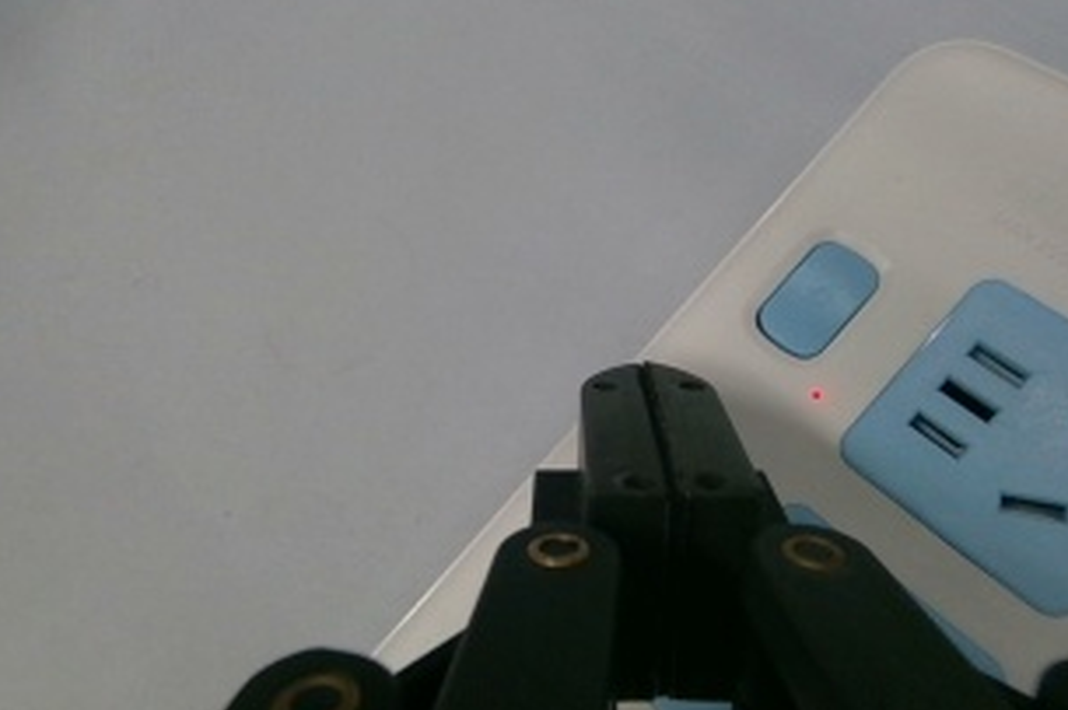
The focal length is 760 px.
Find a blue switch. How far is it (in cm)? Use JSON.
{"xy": [821, 299], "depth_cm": 11.1}
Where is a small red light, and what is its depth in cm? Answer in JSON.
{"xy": [817, 393], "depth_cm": 10.7}
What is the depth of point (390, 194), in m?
0.175
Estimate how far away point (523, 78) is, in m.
0.173
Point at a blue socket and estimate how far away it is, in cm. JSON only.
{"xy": [1034, 438], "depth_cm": 9.7}
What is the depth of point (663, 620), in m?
0.076
